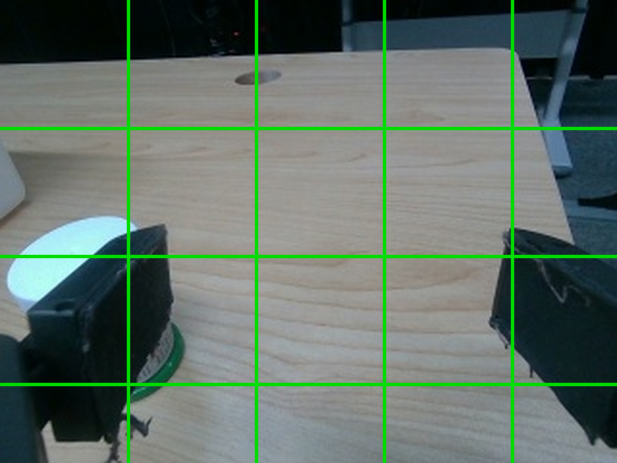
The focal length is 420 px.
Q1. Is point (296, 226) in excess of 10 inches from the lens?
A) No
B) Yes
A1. A) No

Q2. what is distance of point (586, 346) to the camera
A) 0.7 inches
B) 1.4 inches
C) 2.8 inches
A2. C) 2.8 inches

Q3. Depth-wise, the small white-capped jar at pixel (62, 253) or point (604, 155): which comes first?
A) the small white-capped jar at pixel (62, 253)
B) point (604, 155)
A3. A) the small white-capped jar at pixel (62, 253)

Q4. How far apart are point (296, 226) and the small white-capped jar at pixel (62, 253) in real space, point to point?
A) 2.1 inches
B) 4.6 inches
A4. B) 4.6 inches

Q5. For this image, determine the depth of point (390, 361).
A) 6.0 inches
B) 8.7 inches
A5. A) 6.0 inches

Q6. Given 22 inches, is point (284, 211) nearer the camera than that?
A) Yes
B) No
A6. A) Yes

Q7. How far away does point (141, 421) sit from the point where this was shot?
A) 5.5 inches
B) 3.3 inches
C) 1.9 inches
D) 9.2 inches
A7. A) 5.5 inches

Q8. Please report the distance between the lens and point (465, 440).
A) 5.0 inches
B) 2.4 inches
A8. A) 5.0 inches

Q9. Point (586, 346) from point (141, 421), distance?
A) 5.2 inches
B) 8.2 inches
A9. A) 5.2 inches

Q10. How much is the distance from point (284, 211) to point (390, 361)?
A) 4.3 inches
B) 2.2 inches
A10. A) 4.3 inches

